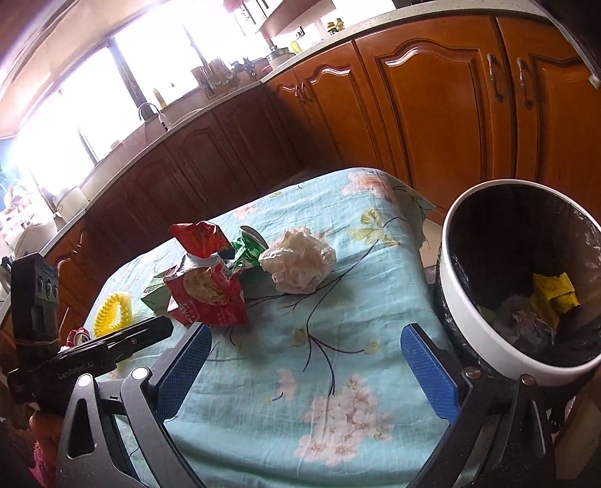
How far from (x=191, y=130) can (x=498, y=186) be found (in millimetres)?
1405

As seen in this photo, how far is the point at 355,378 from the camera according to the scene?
134mm

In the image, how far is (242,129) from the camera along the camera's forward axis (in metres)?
1.187

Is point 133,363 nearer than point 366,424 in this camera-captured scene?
No

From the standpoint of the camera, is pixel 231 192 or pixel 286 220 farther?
pixel 231 192

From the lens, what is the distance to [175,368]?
76mm

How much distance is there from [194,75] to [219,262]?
177.6 centimetres

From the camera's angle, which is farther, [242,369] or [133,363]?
[133,363]

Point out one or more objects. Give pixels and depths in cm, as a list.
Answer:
- crumpled paper ball (299,263): 18.6 cm
- white-rimmed bin (462,300): 11.0 cm

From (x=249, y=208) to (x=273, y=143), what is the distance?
112.5 centimetres

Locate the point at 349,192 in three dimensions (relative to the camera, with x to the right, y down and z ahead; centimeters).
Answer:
(5.7, -8.5, 28.8)

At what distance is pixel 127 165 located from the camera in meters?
0.983

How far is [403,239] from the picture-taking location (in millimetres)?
207

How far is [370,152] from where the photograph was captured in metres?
0.801

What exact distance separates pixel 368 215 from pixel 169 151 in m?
1.320

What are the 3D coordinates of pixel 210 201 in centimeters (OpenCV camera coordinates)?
(-59.2, -35.0, 132.3)

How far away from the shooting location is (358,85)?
58.4 centimetres

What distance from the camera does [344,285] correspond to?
19.1 cm
